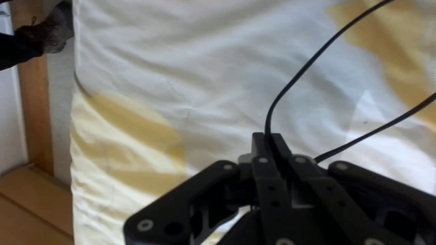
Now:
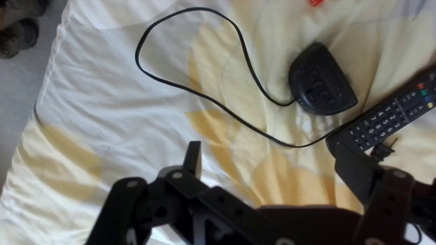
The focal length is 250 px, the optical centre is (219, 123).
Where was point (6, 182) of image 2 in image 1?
[72, 181]
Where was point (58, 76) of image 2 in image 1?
[90, 10]
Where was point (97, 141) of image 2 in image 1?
[170, 105]
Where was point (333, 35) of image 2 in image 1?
out of view
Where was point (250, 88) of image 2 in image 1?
out of view
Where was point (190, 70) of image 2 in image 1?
out of view
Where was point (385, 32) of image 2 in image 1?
out of view
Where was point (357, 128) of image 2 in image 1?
out of view
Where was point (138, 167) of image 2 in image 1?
[239, 136]
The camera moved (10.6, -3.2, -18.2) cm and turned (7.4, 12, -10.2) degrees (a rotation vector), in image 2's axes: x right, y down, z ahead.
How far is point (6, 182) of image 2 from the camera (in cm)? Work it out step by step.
In image 1: (72, 181)
Lens distortion: small
Without the rotation = (72, 181) rotated by (-7.4, -12, 10.2) degrees = (-31, 191)
Shift in x = -31 - 6 = -37 px
Pixels from centre = -31 - 219 = -250 px
Depth = (focal length * move right - pixels from centre * move ahead) / shift = (250 * 10.6 - (-250) * (-18.2)) / (-37) = (2650 - 4550) / (-37) = -1900 / (-37) = 51.4 cm
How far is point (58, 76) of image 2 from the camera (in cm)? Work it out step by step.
In image 1: (90, 10)
Lens distortion: small
Without the rotation = (90, 10) rotated by (-7.4, -12, 10.2) degrees = (48, 8)
Shift in y = 8 - 76 = -68 px
Pixels from centre = 8 - 123 = -115 px
Depth = (focal length * move down - pixels from centre * move ahead) / shift = (250 * (-3.2) - (-115) * (-18.2)) / (-68) = (-800 - 2093) / (-68) = -2893 / (-68) = 42.5 cm
